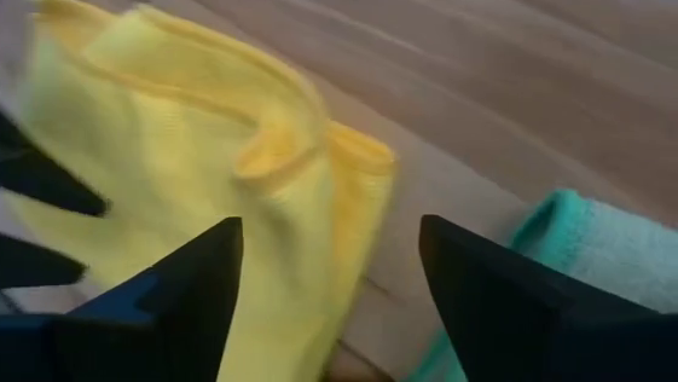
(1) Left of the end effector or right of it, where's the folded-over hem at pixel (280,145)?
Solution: left
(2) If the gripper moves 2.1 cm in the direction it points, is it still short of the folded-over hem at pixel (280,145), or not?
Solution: yep
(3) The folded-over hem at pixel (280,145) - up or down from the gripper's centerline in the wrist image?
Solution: up
